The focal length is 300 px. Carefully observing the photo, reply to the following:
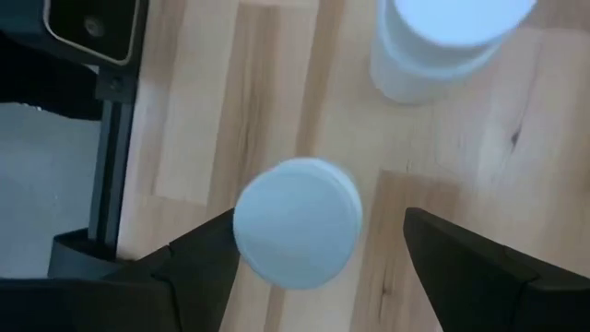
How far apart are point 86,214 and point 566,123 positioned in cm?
27.7

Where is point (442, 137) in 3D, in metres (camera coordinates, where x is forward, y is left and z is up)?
(0.141, -0.069, 0.014)

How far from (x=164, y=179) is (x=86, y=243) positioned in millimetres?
66

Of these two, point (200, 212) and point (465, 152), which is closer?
point (465, 152)

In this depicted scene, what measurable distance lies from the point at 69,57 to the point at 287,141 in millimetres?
108

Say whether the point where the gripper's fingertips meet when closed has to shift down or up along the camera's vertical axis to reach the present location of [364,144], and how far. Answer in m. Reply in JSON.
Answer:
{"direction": "up", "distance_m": 0.030}

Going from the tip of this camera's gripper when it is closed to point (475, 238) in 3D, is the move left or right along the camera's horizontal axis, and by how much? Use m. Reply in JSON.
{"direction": "right", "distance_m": 0.037}

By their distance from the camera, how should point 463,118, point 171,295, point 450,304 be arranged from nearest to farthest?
point 171,295
point 450,304
point 463,118

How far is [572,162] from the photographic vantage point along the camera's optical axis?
0.13 m

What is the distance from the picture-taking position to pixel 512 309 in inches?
2.37

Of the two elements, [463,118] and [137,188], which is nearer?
[463,118]

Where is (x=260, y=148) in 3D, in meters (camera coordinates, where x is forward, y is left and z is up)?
(0.158, 0.019, 0.010)

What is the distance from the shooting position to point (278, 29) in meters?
0.15

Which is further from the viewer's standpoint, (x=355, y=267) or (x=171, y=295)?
(x=355, y=267)

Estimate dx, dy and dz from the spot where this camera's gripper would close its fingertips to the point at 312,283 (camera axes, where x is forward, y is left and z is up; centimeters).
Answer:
(-2.5, 0.6, -1.4)

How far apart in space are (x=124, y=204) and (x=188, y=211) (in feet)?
0.14

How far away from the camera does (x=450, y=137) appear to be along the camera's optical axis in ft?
0.46

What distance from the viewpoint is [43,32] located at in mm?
121

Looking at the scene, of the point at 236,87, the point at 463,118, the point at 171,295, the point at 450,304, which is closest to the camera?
the point at 171,295

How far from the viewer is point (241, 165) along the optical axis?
0.16m

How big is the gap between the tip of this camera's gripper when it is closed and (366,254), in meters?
0.05

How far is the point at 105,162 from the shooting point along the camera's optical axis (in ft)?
0.57

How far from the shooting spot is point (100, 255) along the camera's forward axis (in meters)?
0.17

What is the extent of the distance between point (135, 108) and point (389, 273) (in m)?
0.17

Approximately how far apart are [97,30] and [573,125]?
22.0 centimetres

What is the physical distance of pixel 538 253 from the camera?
0.13 metres

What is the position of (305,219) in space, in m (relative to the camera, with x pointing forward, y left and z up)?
(0.083, -0.002, -0.014)
